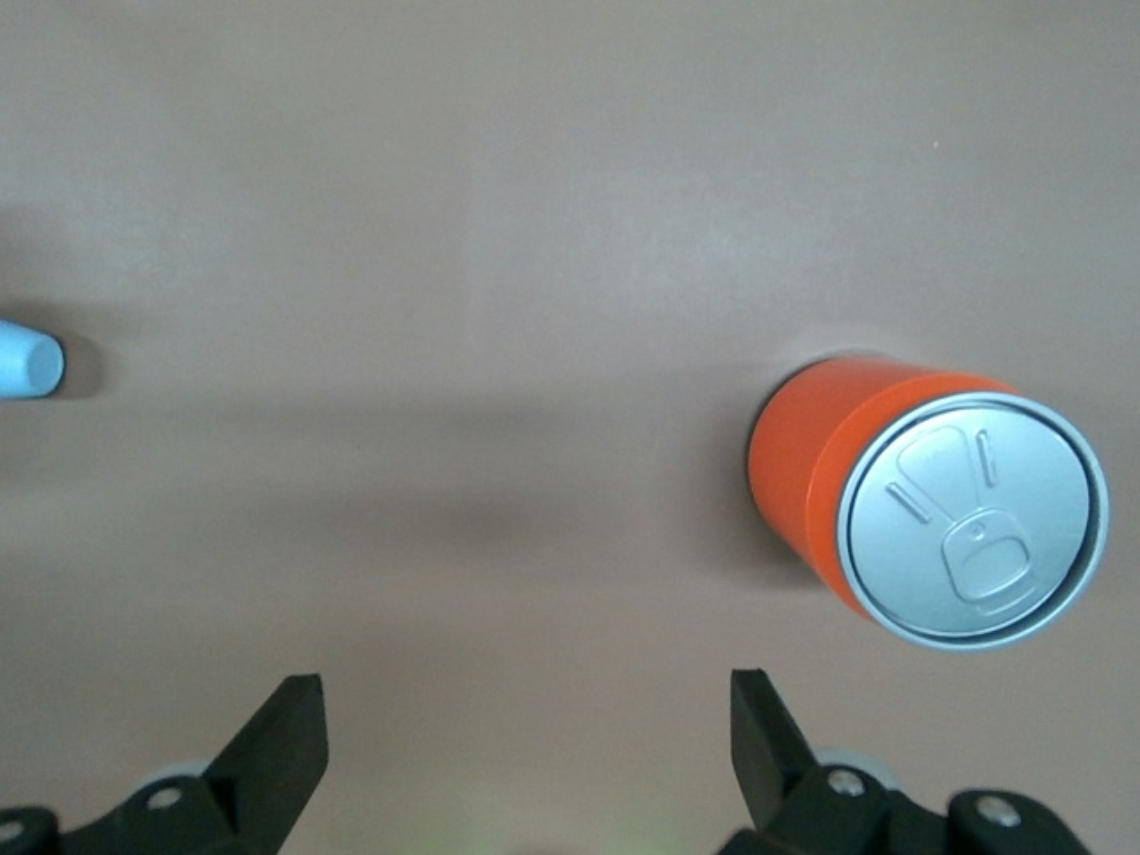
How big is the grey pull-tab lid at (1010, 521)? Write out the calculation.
Actual size ≈ 16.6 cm
Endpoints: (838, 521), (1107, 521)
Size in the image = 1107 - 838 = 269 px
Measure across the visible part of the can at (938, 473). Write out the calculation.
Actual size ≈ 16.3 cm
Endpoints: (860, 611), (991, 380)
Size in the image = √((991 - 860)² + (611 - 380)²) = 266 px
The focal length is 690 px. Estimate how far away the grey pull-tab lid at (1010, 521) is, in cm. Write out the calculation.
Depth = focal length × actual size / size in the image = 690 × 16.6 / 269 = 42.6 cm
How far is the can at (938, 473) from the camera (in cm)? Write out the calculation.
Depth = focal length × actual size / size in the image = 690 × 16.3 / 266 = 42.3 cm
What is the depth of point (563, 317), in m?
0.604
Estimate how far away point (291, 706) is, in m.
0.133
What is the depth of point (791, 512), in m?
0.494
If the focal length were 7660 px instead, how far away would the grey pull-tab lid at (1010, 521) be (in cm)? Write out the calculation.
Depth = focal length × actual size / size in the image = 7660 × 16.6 / 269 = 472.7 cm
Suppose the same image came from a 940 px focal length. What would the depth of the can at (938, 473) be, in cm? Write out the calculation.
Depth = focal length × actual size / size in the image = 940 × 16.3 / 266 = 57.6 cm
